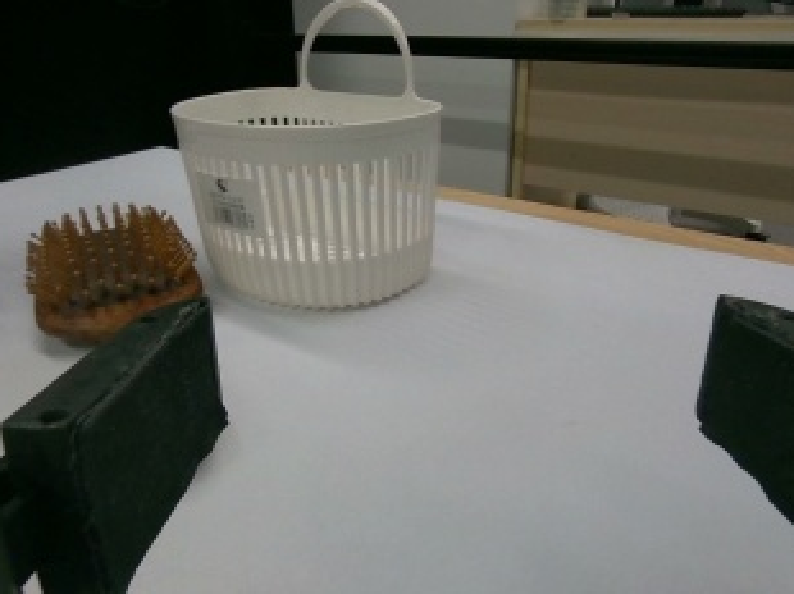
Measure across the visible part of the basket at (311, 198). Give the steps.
Actual span ≈ 14.2 cm
Opposite edges: (190, 191), (438, 131)
Apparent span = √((438 - 190)² + (191 - 131)²) = 255 px
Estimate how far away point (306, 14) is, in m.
1.643
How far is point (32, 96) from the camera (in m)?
0.846
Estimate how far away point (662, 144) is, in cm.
131.3
